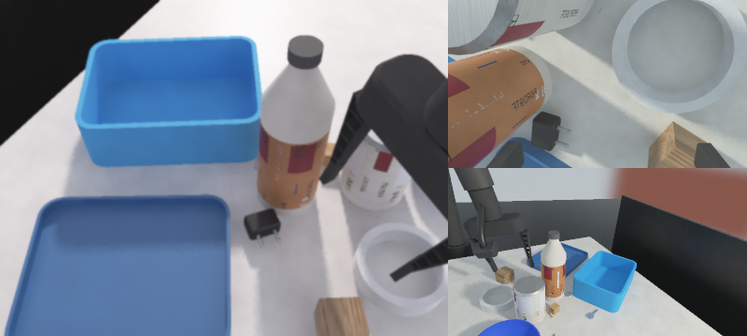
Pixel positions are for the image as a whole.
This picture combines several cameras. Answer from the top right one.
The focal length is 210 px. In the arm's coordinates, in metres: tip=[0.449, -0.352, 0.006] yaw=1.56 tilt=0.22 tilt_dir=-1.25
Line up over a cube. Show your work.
Cube: pixel (675, 161)
Going straight down, the gripper lands at: (628, 93)
Offset right in the picture ≈ 0.044 m
Offset up in the picture ≈ -0.038 m
Picture right, in the arm's axes = (cos(yaw), sin(yaw)) = (cos(1.56), sin(1.56)) = (0.011, 1.000)
Picture up, in the arm's axes = (-sin(yaw), cos(yaw)) = (-1.000, 0.011)
Move = offset right × picture right + offset up × picture up = 0.044 × (0.011, 1.000) + (-0.038) × (-1.000, 0.011) = (0.038, 0.044) m
Goal = tip + move = (0.449, -0.352) + (0.038, 0.044) = (0.487, -0.308) m
Distance to move = √(0.038² + 0.044²) = 0.058 m
Lined up already (within 0.02 m)? 0.058 ≥ 0.02, so no
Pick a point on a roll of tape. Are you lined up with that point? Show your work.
Roll of tape: pixel (714, 82)
Going straight down, the gripper lands at: (628, 93)
Offset right in the picture ≈ 0.067 m
Offset up in the picture ≈ 0.023 m
Picture right, in the arm's axes = (cos(yaw), sin(yaw)) = (cos(1.56), sin(1.56)) = (0.011, 1.000)
Picture up, in the arm's axes = (-sin(yaw), cos(yaw)) = (-1.000, 0.011)
Move = offset right × picture right + offset up × picture up = 0.067 × (0.011, 1.000) + 0.023 × (-1.000, 0.011) = (-0.022, 0.067) m
Goal = tip + move = (0.449, -0.352) + (-0.022, 0.067) = (0.427, -0.285) m
Distance to move = √((-0.022)² + 0.067²) = 0.071 m
Lined up (within 0.02 m)? 0.071 ≥ 0.02, so no
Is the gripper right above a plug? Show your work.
Plug: pixel (547, 131)
Going straight down, the gripper lands at: (628, 93)
Offset right in the picture ≈ -0.077 m
Offset up in the picture ≈ -0.040 m
Picture right, in the arm's axes = (cos(yaw), sin(yaw)) = (cos(1.56), sin(1.56)) = (0.011, 1.000)
Picture up, in the arm's axes = (-sin(yaw), cos(yaw)) = (-1.000, 0.011)
Move = offset right × picture right + offset up × picture up = -0.077 × (0.011, 1.000) + (-0.040) × (-1.000, 0.011) = (0.039, -0.077) m
Goal = tip + move = (0.449, -0.352) + (0.039, -0.077) = (0.488, -0.429) m
Distance to move = √(0.039² + (-0.077)²) = 0.086 m
Lined up (within 0.02 m)? 0.086 ≥ 0.02, so no
